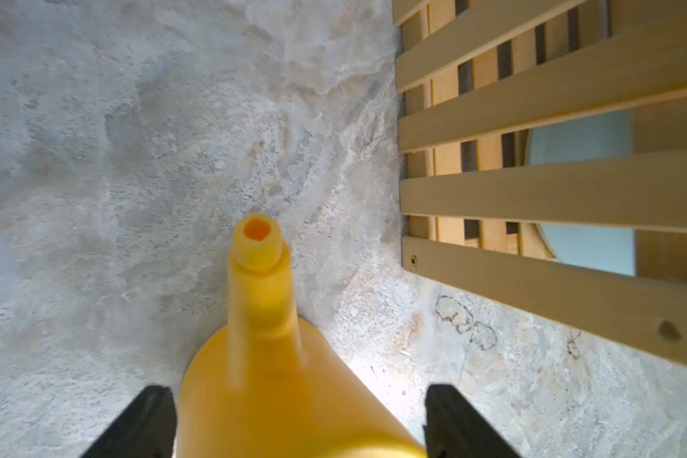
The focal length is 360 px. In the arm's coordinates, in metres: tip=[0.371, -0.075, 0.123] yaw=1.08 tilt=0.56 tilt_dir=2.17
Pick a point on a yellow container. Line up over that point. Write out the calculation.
Yellow container: at (289, 439)
Where the gripper would land: (274, 355)
Gap right in the image ~ 0.000 m
Gap up in the image ~ -0.015 m
Image right, in the arm's axes = (cos(yaw), sin(yaw)) = (cos(1.08), sin(1.08)) = (0.471, 0.882)
Image up, in the arm's axes = (-sin(yaw), cos(yaw)) = (-0.882, 0.471)
Move = gap right * image right + gap up * image up = 0.000 * (0.471, 0.882) + (-0.015) * (-0.882, 0.471) = (0.013, -0.007) m
Target = tip + move = (0.371, -0.075) + (0.013, -0.007) = (0.384, -0.082) m
Length of the move = sqrt(0.013**2 + (-0.007)**2) = 0.015 m
Already lined up (within 0.02 m)? 0.015 < 0.02, so yes
